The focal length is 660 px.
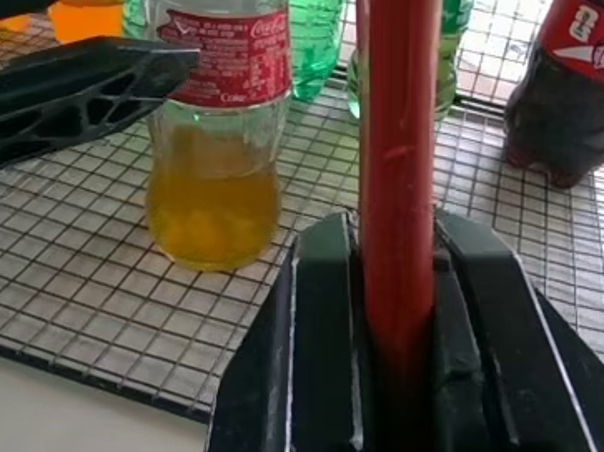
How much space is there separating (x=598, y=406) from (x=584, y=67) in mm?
278

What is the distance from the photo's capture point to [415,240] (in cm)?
6.4

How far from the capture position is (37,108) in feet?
0.562

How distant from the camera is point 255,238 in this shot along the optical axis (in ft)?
0.858

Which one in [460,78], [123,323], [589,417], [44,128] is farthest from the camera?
[460,78]

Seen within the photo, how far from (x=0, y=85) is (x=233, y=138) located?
0.286 ft

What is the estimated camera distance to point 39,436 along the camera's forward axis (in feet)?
0.687

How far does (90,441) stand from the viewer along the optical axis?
210 mm

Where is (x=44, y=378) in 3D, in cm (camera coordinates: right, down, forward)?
(-8.6, 5.0, 22.6)

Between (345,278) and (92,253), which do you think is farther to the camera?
(92,253)

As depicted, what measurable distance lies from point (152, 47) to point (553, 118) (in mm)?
221

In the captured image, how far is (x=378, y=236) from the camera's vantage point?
0.212 ft

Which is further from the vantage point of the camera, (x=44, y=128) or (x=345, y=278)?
(x=44, y=128)

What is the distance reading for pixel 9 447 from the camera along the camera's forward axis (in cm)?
20.5

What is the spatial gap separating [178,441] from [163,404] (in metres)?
0.014

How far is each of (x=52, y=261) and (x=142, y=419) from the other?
8.4 cm

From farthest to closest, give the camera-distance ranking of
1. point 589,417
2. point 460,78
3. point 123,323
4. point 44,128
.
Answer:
point 460,78, point 123,323, point 44,128, point 589,417

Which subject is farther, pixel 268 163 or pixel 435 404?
pixel 268 163

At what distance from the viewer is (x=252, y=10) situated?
21.6cm

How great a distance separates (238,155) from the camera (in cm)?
24.0

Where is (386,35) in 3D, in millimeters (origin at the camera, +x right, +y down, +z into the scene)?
(8, -18, 60)

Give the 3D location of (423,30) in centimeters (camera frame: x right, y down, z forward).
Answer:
(1.1, -1.8, 6.0)

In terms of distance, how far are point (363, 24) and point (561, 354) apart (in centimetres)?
3.8
